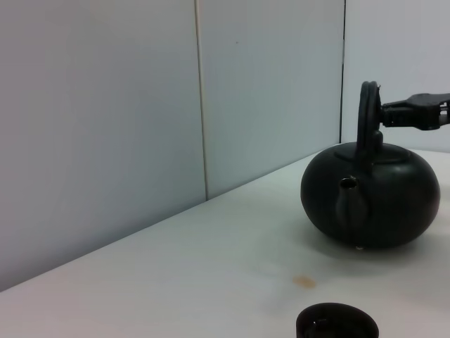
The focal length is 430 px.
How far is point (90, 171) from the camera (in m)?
0.456
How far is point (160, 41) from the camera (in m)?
0.490
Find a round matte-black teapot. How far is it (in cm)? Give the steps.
Pixel: (370, 193)
Opposite edges: (361, 246), (385, 104)
Apparent size = √((385 - 361)² + (246 - 104)²) = 144 px
Real size ≈ 13.9 cm
Distance from the camera = focal length · real size / apparent size = 430 · 13.9 / 144 = 41.5 cm
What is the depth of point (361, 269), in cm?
39.8
